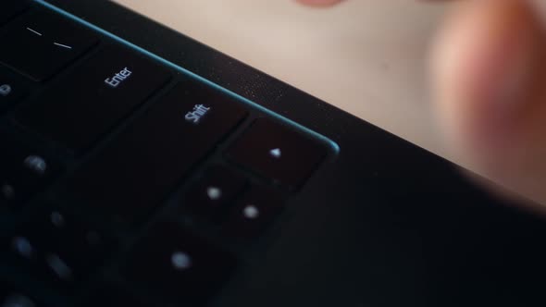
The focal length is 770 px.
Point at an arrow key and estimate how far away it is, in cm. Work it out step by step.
Location: (278, 153)
Edge pixels: (235, 142), (319, 162)
Span in pixels = sqrt((319 - 235)**2 + (162 - 142)**2) = 86 px
True span ~ 1.5 cm
Depth = focal length * true span / span in pixels = 770 * 1.5 / 86 = 13.4 cm
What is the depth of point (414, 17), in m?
0.166
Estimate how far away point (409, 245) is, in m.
0.124
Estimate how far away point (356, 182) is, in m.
0.130
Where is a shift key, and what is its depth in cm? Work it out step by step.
Location: (155, 152)
Edge pixels: (91, 205), (228, 96)
Span in pixels = sqrt((228 - 91)**2 + (205 - 96)**2) = 175 px
True span ~ 3.0 cm
Depth = focal length * true span / span in pixels = 770 * 3.0 / 175 = 13.2 cm
